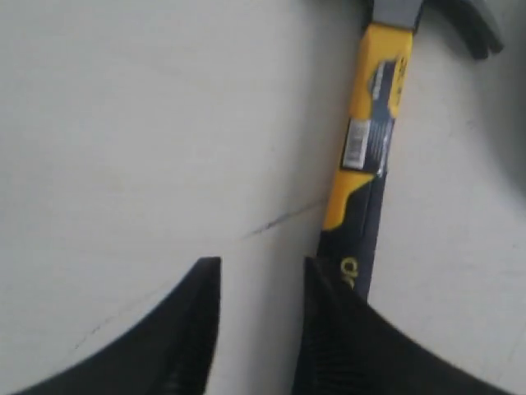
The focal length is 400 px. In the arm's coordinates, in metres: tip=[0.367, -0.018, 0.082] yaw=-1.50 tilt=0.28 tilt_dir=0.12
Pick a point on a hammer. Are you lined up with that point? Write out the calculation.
Hammer: pixel (349, 232)
Where the gripper would land: (266, 225)
Gap right in the picture ≈ 0.040 m
Gap up in the picture ≈ 0.000 m
Picture right, in the arm's axes = (cos(yaw), sin(yaw)) = (cos(-1.50), sin(-1.50)) = (0.071, -0.997)
Picture up, in the arm's axes = (-sin(yaw), cos(yaw)) = (0.997, 0.071)
Move = gap right × picture right + gap up × picture up = 0.040 × (0.071, -0.997) + 0.000 × (0.997, 0.071) = (0.003, -0.040) m
Target = tip + move = (0.367, -0.018) + (0.003, -0.040) = (0.370, -0.058) m
Distance to move = √(0.003² + (-0.040)²) = 0.040 m
Lined up (within 0.02 m)? 0.040 ≥ 0.02, so no
